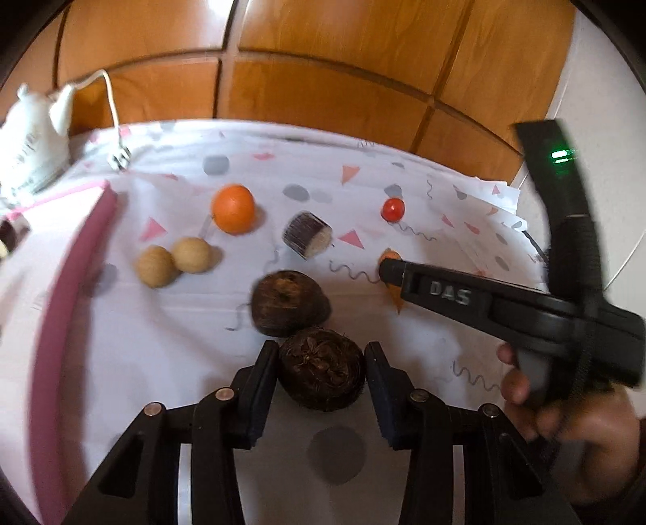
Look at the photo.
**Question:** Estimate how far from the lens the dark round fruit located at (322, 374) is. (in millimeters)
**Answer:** 93

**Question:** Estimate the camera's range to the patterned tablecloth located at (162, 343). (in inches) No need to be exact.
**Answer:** 5

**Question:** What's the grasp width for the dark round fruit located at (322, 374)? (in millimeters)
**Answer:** 37

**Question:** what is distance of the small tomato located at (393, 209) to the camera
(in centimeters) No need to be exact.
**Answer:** 27

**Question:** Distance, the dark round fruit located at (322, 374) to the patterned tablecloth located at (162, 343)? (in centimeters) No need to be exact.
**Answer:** 10

